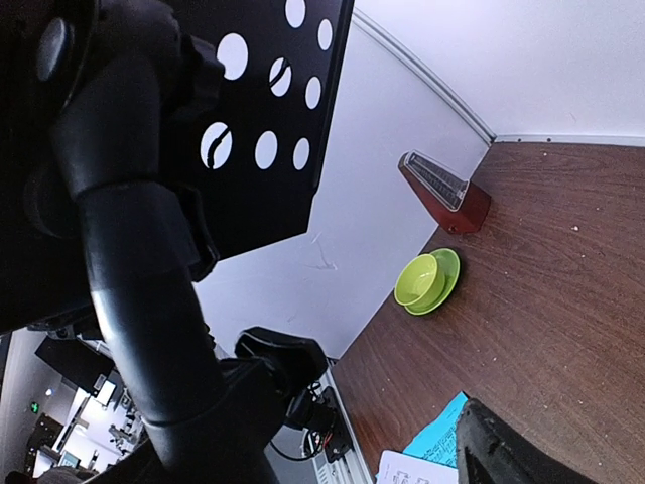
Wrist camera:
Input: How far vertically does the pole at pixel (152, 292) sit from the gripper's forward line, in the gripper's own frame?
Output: 5.8 centimeters up
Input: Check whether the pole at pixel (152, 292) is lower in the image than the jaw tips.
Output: no
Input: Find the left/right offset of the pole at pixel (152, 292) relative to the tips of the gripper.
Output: 3.1 centimeters left
